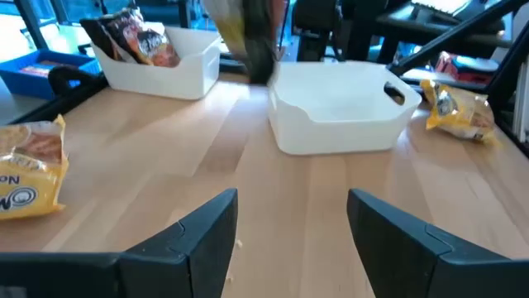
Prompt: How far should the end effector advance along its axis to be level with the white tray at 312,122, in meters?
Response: It's 0.229 m.

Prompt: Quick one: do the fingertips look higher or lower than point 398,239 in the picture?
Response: The fingertips are higher in the picture.

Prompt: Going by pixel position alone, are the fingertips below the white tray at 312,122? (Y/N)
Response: Y.

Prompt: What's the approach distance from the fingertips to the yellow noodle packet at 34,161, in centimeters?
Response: Estimated 15.7 cm.

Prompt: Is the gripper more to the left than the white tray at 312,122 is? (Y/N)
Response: Y

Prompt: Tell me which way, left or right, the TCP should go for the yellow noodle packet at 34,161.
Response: It's left for the yellow noodle packet at 34,161.

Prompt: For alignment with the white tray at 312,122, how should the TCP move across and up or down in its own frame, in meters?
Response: To line the gripper up with the white tray at 312,122 in its own frame, it should move 0.046 m to the right and 0.025 m down.

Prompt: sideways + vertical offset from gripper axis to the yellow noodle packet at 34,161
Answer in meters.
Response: Go 0.251 m to the left and 0.047 m down.

